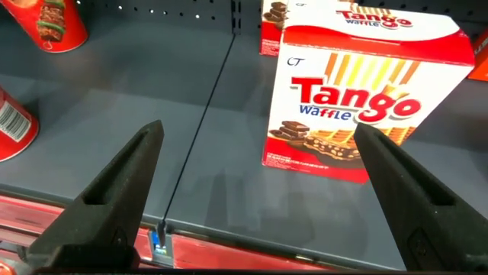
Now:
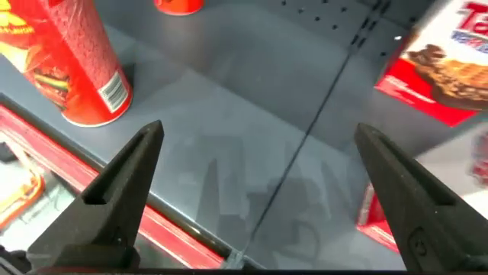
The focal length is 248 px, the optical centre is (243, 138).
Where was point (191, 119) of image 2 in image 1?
[99, 127]
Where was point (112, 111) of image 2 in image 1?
[17, 140]
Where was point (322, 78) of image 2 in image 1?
[214, 61]
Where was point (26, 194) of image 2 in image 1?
out of view
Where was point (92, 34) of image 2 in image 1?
out of view
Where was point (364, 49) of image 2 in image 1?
[243, 28]
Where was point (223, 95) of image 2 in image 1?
[126, 100]
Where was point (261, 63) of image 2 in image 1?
[156, 65]
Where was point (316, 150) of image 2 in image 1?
[218, 117]
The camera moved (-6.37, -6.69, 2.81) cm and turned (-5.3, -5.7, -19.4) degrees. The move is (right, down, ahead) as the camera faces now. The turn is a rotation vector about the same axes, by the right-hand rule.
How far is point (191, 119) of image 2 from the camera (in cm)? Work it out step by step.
In image 1: (99, 127)
Lens distortion: small
Corrected for the turn = (99, 127) rotated by (5.3, 5.7, 19.4) degrees = (143, 64)
Parallax in y = 64 - 119 = -55 px
Pixels from centre = 64 - 138 = -74 px
Depth = (focal length · move down - pixels from centre · move ahead) / parallax = (248 · (-6.69) - (-74) · 2.81) / (-55) = (-1659.12 - (-207.94)) / (-55) = -1451.18 / (-55) = 26.4 cm
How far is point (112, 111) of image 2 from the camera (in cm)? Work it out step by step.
In image 1: (17, 140)
Lens distortion: small
Corrected for the turn = (17, 140) rotated by (5.3, 5.7, 19.4) degrees = (70, 51)
Parallax in y = 51 - 111 = -60 px
Pixels from centre = 51 - 138 = -87 px
Depth = (focal length · move down - pixels from centre · move ahead) / parallax = (248 · (-6.69) - (-87) · 2.81) / (-60) = (-1659.12 - (-244.47)) / (-60) = -1414.65 / (-60) = 23.6 cm
